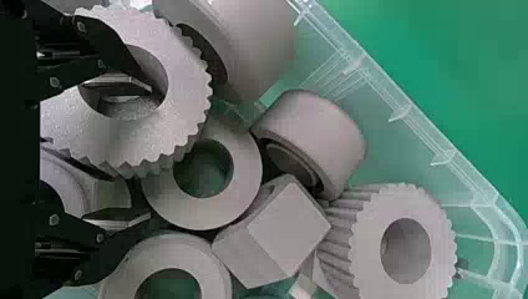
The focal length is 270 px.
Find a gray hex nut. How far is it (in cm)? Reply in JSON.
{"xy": [263, 247], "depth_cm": 18.8}
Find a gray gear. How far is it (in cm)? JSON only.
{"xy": [128, 137], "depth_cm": 15.3}
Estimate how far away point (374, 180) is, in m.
0.261
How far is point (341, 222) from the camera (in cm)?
21.2
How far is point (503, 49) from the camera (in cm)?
45.2
